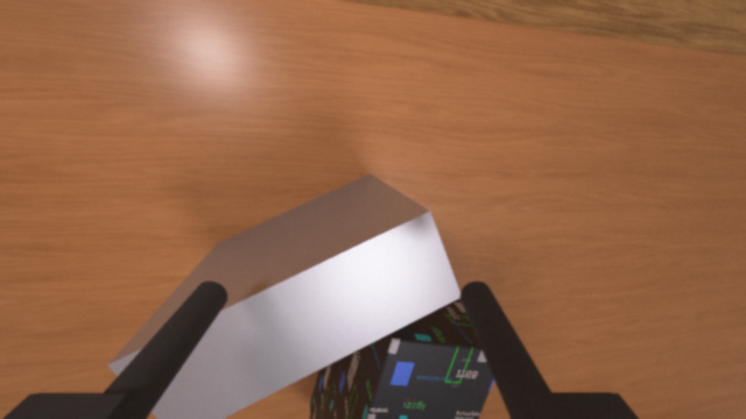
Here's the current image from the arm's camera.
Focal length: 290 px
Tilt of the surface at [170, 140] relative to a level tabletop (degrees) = 0
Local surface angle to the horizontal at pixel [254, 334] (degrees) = 0
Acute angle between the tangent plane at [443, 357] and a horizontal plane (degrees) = 0
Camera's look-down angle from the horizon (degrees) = 72
